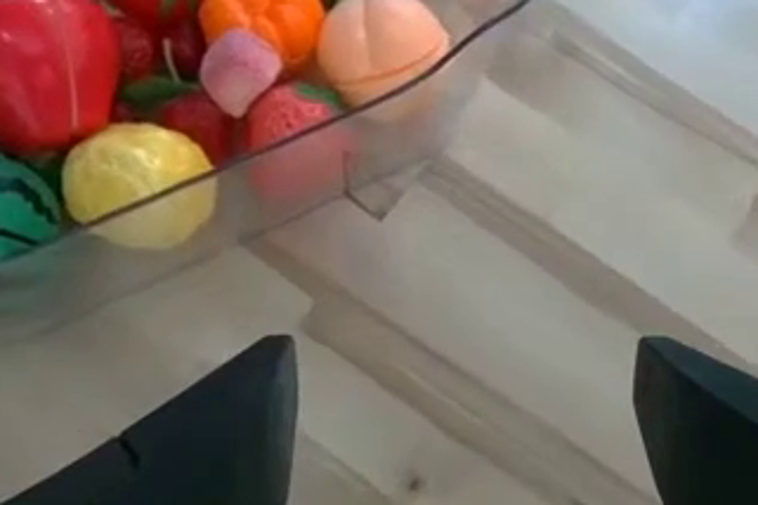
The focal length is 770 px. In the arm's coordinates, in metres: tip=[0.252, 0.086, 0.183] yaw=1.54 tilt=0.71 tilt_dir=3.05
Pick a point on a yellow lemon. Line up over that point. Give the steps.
Yellow lemon: at (138, 159)
Spot straight below the gripper: (416, 463)
Gap right in the image ≈ -0.103 m
Gap up in the image ≈ 0.101 m
Image right, in the arm's axes = (cos(yaw), sin(yaw)) = (cos(1.54), sin(1.54)) = (0.031, 1.000)
Image up, in the arm's axes = (-sin(yaw), cos(yaw)) = (-1.000, 0.031)
Move = gap right · image right + gap up · image up = -0.103 · (0.031, 1.000) + 0.101 · (-1.000, 0.031) = (-0.104, -0.100) m
Goal = tip + move = (0.252, 0.086) + (-0.104, -0.100) = (0.148, -0.014) m
Distance to move = √((-0.104)² + (-0.100)²) = 0.144 m
Lined up already (within 0.02 m)? 0.144 ≥ 0.02, so no
